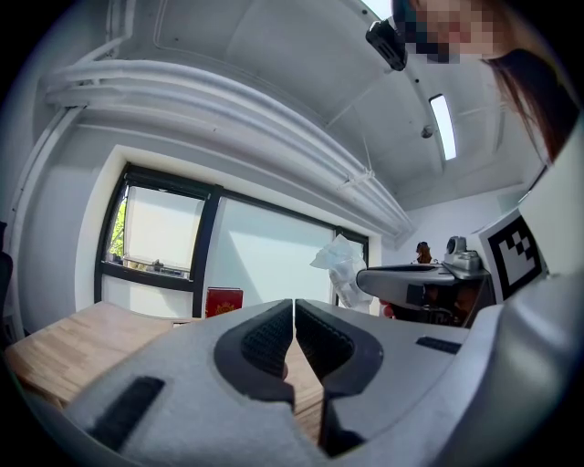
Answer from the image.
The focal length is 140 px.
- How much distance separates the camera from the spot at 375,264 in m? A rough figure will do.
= 2.2
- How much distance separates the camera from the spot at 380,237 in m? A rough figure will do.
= 2.2
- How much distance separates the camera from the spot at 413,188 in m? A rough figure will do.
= 2.6
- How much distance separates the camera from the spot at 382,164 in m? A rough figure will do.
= 2.4
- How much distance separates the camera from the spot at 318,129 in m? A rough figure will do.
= 0.8
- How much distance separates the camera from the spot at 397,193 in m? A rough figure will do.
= 3.0
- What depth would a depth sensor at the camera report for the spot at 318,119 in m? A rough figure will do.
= 1.7
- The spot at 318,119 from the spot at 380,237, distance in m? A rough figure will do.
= 2.2
